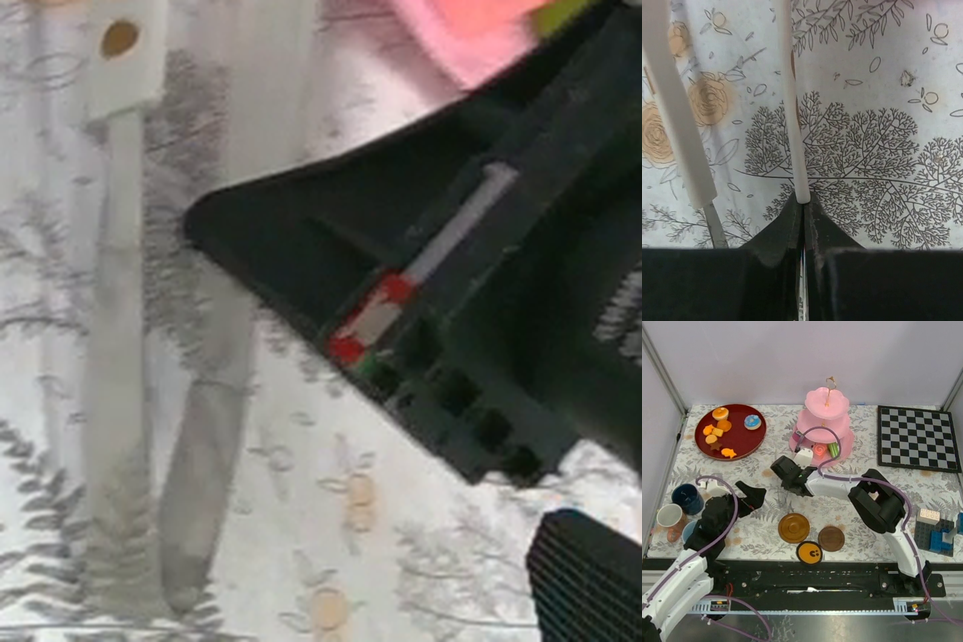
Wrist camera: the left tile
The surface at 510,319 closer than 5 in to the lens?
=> no
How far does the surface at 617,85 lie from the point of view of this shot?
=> around 235 mm
